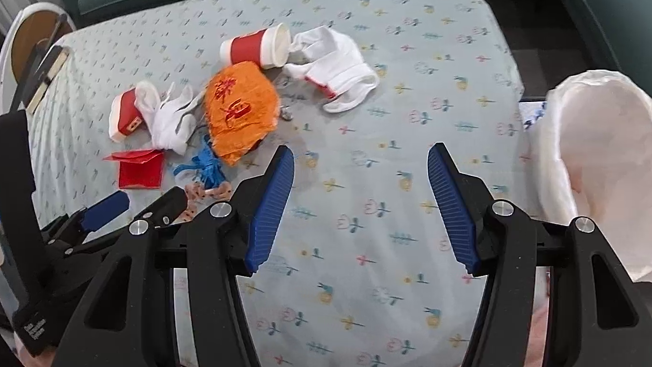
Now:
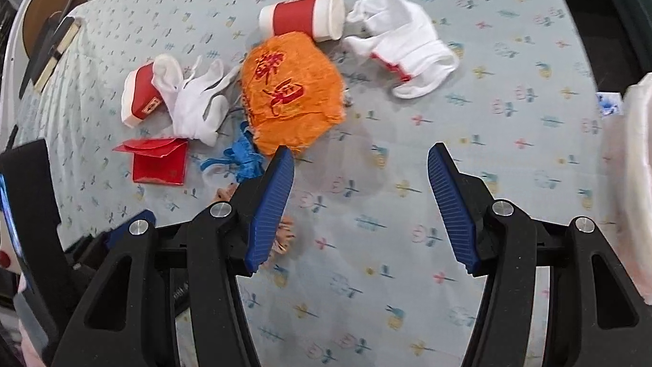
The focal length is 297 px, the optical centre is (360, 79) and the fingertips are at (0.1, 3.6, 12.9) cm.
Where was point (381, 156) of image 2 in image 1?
[313, 159]
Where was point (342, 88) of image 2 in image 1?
[278, 104]
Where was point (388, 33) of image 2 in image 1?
[320, 59]
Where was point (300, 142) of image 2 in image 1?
[243, 145]
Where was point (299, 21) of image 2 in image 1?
[250, 52]
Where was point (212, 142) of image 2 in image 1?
[182, 152]
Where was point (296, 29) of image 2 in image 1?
[247, 59]
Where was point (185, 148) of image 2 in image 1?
[162, 158]
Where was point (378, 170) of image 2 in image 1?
[310, 170]
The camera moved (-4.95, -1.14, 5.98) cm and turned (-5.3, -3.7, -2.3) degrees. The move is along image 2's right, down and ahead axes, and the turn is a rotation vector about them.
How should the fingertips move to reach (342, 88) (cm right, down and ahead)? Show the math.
In image 1: (278, 104)
Lens distortion: too large to triangulate
Depth by eye ~ 23.1 cm
Right of the camera = (x - centre x) * depth / focal length = (342 - 360) * 23.1 / 297 = -1.4 cm
Down from the camera = (y - centre y) * depth / focal length = (88 - 79) * 23.1 / 297 = 0.7 cm
From the fingertips = (right, down, depth) - fingertips = (-1.4, 0.7, 23.1) - (0.1, 3.6, 12.9) = (-1.5, -2.9, 10.2) cm
Between the fingers? no
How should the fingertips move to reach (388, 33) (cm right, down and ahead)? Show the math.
In image 1: (320, 59)
Lens distortion: small
With the camera's turn undone = (320, 59) rotated by (5.3, 3.7, 2.3) degrees = (340, 30)
Disparity in x = 340 - 388 = -48 px
Pixels from centre = 340 - 360 = -20 px
Depth = (focal length * move right - pixels from centre * move ahead) / disparity = (297 * (-4.95) - (-20) * 5.98) / (-48) = (-1470.15 - (-119.6)) / (-48) = -1350.55 / (-48) = 28.1 cm
Right of the camera = (x - centre x) * depth / focal length = (388 - 360) * 28.1 / 297 = 2.6 cm
Down from the camera = (y - centre y) * depth / focal length = (33 - 79) * 28.1 / 297 = -4.4 cm
From the fingertips = (right, down, depth) - fingertips = (2.6, -4.4, 28.1) - (0.1, 3.6, 12.9) = (2.5, -8.0, 15.2) cm
Between the fingers? no
